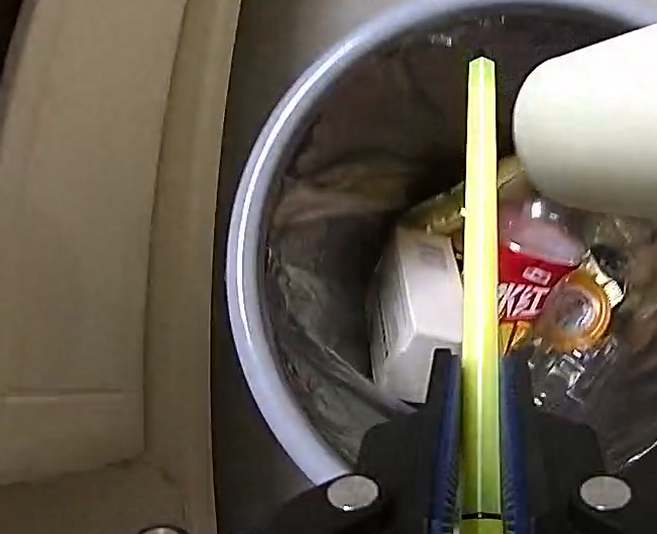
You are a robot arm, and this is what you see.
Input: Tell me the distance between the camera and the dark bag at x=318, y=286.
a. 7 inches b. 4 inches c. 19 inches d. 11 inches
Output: d
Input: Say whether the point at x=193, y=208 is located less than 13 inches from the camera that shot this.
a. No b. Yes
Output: a
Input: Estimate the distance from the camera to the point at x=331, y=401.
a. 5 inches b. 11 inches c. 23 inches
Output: b
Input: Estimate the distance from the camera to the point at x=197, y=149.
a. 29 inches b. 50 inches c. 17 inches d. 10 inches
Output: c
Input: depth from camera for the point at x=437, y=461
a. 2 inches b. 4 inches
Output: b
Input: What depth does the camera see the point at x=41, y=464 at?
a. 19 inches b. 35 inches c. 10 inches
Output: c
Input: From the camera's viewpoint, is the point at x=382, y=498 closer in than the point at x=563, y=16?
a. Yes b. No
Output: a
